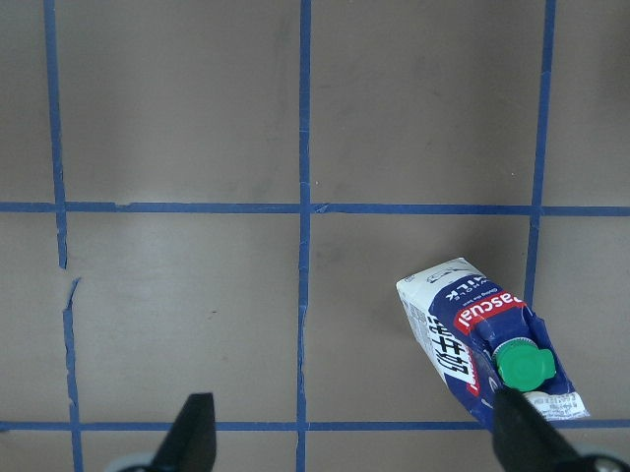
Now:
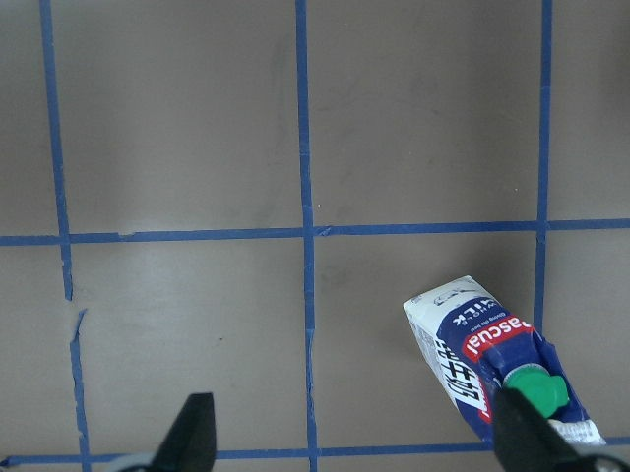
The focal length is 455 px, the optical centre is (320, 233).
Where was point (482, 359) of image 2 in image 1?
[473, 332]
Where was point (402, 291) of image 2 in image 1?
[395, 270]
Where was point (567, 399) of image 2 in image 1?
[554, 372]
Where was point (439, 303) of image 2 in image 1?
[432, 281]
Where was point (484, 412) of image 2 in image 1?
[473, 385]
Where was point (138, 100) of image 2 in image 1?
[138, 69]
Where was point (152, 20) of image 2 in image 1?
out of view
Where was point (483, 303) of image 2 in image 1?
[476, 280]
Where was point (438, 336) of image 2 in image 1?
[430, 312]
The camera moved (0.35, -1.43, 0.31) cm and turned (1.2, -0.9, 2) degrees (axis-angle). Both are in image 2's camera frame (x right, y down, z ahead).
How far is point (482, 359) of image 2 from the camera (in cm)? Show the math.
In image 1: (473, 332)
Lens distortion: small
Corrected for the turn = (473, 332) rotated by (-1.2, 0.9, -2) degrees = (485, 337)
Disparity in y = 337 - 359 = -22 px
Pixels from centre = 337 - 233 = 104 px
Depth = (focal length · move down - pixels from centre · move ahead) / disparity = (455 · (-1.43) - 104 · 0.31) / (-22) = (-650.65 - 32.24) / (-22) = -682.89 / (-22) = 31.0 cm
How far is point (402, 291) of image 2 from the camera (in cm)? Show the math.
In image 1: (395, 270)
Lens distortion: small
Corrected for the turn = (395, 270) rotated by (-1.2, 0.9, -2) degrees = (404, 277)
Disparity in y = 277 - 291 = -14 px
Pixels from centre = 277 - 233 = 44 px
Depth = (focal length · move down - pixels from centre · move ahead) / disparity = (455 · (-1.43) - 44 · 0.31) / (-14) = (-650.65 - 13.64) / (-14) = -664.29 / (-14) = 47.4 cm
